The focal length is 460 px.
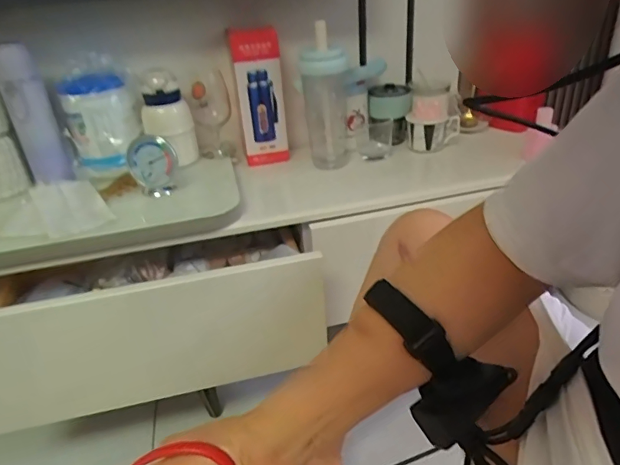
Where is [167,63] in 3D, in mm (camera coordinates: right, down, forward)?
(-247, -292, 799)

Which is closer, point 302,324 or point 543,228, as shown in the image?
point 543,228

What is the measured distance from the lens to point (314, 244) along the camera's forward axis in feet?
2.430

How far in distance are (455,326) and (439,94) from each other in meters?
0.716

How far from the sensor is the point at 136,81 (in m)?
0.784

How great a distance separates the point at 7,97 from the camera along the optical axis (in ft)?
2.335

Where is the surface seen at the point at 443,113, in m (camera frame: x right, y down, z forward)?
(0.262, -0.233, 0.905)

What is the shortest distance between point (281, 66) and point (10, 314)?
0.608 m

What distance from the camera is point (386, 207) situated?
76.0 centimetres

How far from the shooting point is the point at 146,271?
2.467 feet

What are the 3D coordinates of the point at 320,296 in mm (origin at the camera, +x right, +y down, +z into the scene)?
(18, 107, 772)

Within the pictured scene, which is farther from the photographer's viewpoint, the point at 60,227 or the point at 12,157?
the point at 12,157

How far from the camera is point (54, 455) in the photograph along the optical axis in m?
0.817

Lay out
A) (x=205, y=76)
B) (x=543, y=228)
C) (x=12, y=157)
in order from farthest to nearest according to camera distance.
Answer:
(x=205, y=76)
(x=12, y=157)
(x=543, y=228)

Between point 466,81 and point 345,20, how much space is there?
0.987 ft

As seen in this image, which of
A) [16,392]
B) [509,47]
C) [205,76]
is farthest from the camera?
[509,47]

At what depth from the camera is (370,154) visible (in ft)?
3.019

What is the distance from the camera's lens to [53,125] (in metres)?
0.779

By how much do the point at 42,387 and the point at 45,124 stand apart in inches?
16.49

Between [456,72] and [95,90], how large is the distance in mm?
729

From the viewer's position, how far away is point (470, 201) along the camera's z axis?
0.744 meters

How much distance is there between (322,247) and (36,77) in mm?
516

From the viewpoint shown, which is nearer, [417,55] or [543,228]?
[543,228]
